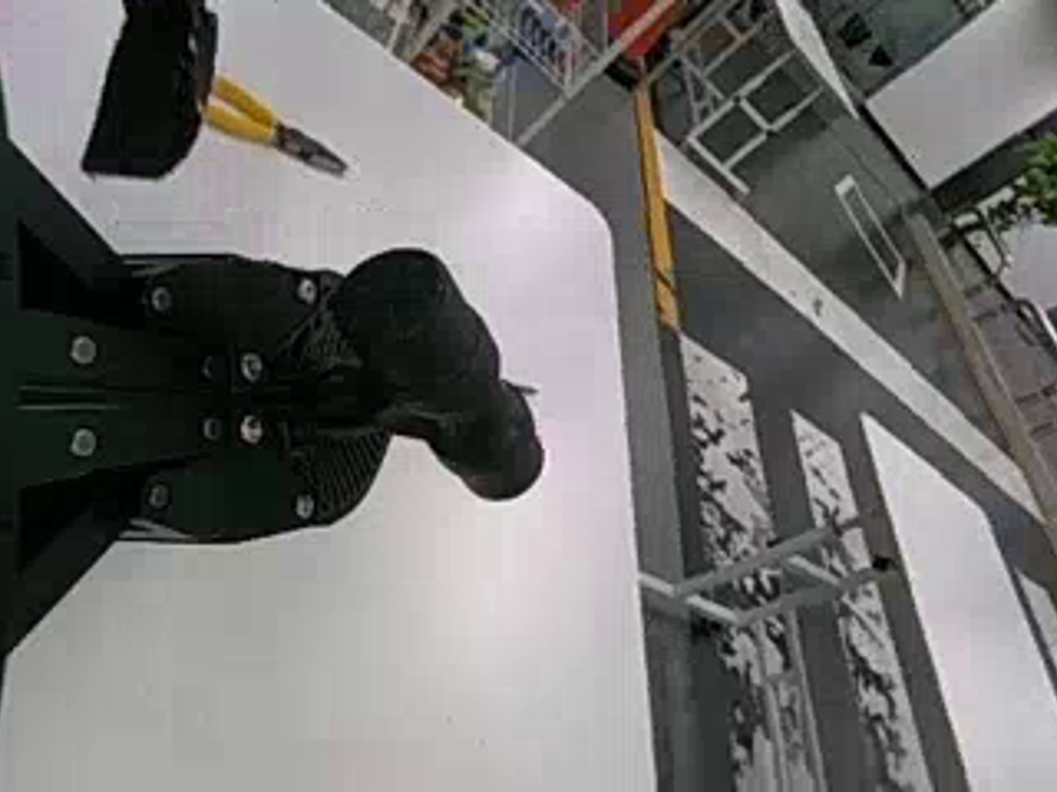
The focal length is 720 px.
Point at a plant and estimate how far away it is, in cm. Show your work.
Location: (1042, 202)
Opposite edges: (1035, 221), (1039, 142)
Apparent size = √((1039 − 1035)² + (221 − 142)²) = 79 px
Actual size ≈ 83.0 cm
Depth = focal length × actual size ÷ apparent size = 720 × 83.0 ÷ 79 = 756.5 cm
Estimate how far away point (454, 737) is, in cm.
46.4
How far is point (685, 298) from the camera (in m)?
2.85
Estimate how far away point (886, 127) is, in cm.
828.6
